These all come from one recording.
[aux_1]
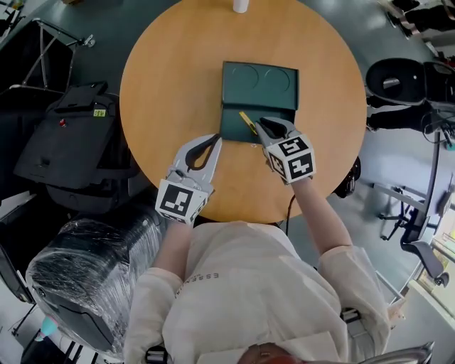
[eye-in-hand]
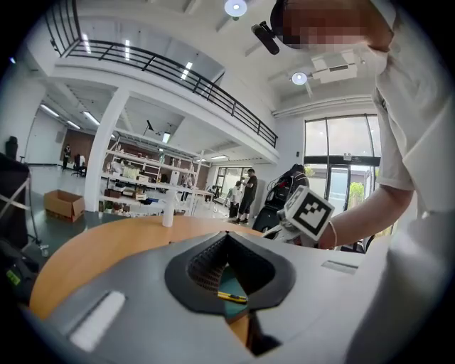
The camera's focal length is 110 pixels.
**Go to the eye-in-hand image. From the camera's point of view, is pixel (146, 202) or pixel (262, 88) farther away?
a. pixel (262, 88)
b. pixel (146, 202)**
a

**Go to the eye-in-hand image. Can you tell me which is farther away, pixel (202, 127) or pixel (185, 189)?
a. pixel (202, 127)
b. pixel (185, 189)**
a

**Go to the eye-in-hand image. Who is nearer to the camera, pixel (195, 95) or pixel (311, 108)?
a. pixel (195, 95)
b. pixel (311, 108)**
a

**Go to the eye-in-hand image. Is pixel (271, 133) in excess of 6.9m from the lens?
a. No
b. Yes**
a

